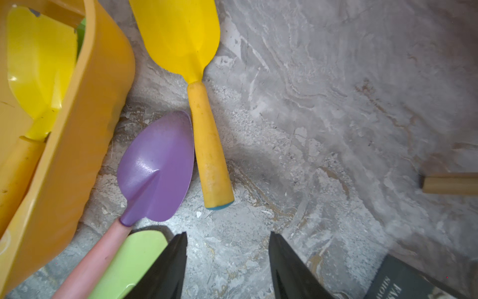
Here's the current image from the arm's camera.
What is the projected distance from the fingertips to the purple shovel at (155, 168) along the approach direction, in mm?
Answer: That'd be 71 mm.
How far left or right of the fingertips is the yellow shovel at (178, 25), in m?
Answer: Best guess: 0.048 m to the left.
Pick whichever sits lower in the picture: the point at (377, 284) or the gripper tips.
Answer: The point at (377, 284) is lower in the picture.
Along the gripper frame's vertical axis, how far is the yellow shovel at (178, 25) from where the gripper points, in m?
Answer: The gripper should go 0.113 m up.
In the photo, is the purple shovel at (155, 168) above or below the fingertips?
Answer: The purple shovel at (155, 168) appears above the fingertips in the photo.
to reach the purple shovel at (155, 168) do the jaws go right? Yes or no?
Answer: no
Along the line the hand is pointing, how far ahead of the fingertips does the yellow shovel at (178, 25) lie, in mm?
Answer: 120 mm forward.
